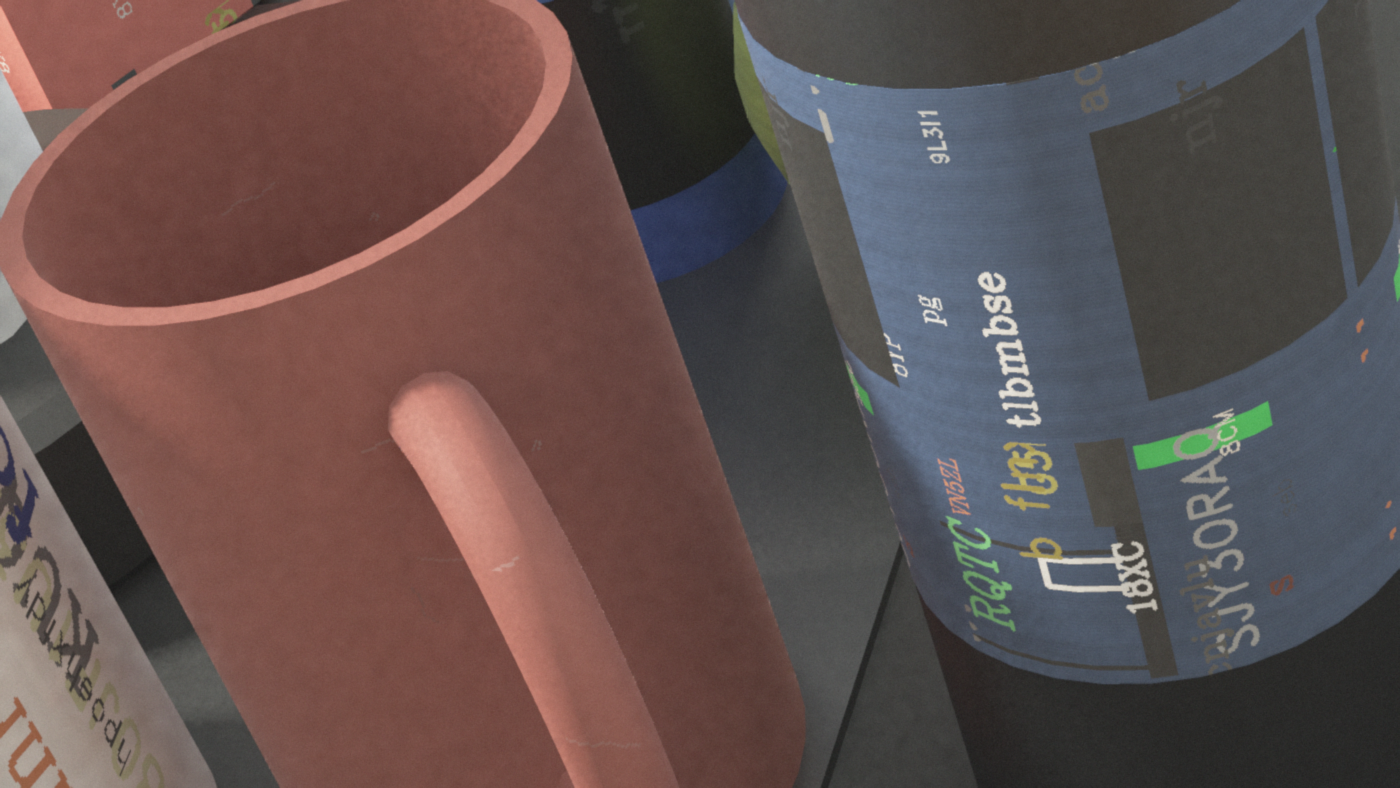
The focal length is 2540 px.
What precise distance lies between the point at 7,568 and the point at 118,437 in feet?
0.10

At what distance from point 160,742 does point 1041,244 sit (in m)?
0.14

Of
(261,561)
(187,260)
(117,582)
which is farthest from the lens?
(117,582)

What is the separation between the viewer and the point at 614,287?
28.0 centimetres

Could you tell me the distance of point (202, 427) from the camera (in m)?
0.26

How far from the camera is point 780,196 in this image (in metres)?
0.43

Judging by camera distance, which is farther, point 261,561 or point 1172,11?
point 261,561

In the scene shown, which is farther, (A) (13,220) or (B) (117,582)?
(B) (117,582)

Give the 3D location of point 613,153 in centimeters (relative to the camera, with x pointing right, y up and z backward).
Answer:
(-1.4, 3.9, -41.1)

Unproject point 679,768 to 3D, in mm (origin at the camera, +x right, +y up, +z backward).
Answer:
(-2, -45, -304)

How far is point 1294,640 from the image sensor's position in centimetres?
26.6

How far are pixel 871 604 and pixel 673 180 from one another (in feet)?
0.32

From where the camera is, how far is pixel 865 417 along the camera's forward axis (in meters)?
0.28

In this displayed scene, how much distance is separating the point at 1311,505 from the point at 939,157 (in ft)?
0.19

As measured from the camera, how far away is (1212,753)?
274mm

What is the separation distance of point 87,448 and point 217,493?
4.76 inches

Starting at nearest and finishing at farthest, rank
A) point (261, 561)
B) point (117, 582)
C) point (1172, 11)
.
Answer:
1. point (1172, 11)
2. point (261, 561)
3. point (117, 582)

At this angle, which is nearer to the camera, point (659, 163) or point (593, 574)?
point (593, 574)

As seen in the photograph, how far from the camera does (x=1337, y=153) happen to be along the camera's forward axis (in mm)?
241

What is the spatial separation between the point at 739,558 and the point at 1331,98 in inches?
4.08

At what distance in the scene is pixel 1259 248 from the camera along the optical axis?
23.9 centimetres

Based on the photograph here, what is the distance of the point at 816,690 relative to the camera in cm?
33.7

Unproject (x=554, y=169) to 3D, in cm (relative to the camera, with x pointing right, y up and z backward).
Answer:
(-1.5, 2.4, -26.8)
